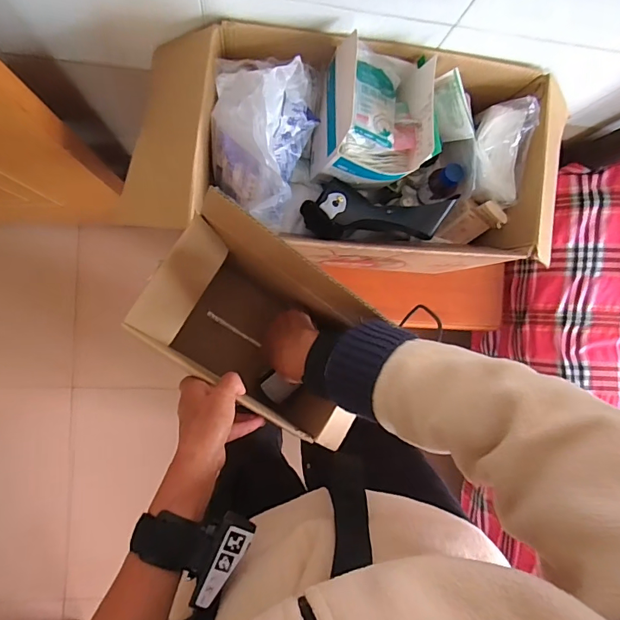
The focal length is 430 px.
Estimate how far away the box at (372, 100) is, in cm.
58.9
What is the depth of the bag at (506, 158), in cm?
62.1
